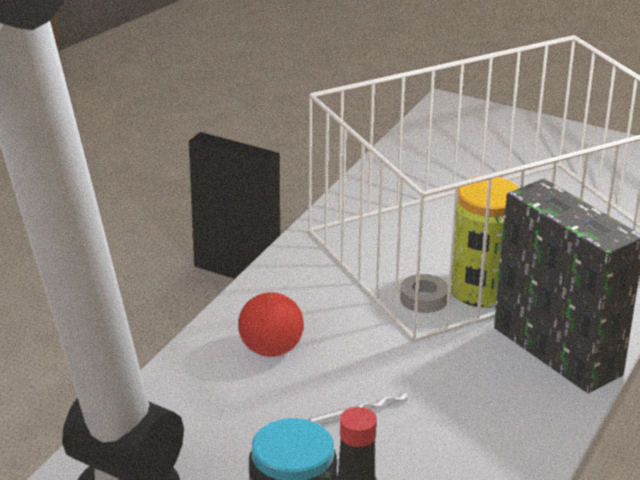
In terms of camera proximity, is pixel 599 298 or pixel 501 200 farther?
pixel 501 200

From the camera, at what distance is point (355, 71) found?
4.216 metres

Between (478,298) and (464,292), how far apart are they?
3.8 centimetres

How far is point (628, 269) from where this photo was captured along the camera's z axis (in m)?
1.599

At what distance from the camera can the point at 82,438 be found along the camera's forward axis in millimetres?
1413

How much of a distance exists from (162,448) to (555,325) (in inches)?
20.14

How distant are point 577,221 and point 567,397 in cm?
20.9

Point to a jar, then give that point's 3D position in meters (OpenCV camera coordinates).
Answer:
(474, 241), at (0.190, 0.002, 1.756)

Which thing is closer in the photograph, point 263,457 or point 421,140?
point 263,457

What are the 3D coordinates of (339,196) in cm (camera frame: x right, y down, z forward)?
(2.7, -6.0, 195.3)

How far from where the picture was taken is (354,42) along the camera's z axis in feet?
14.405

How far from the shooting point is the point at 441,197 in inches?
80.49

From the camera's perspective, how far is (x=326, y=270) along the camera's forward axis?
188.1 centimetres

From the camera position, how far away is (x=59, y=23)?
427.7cm

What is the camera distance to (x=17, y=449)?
276.7cm

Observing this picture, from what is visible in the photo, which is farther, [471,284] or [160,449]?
[471,284]

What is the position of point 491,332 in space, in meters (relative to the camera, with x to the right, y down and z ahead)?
(0.212, 0.115, 1.767)

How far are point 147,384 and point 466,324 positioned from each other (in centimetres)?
40.3
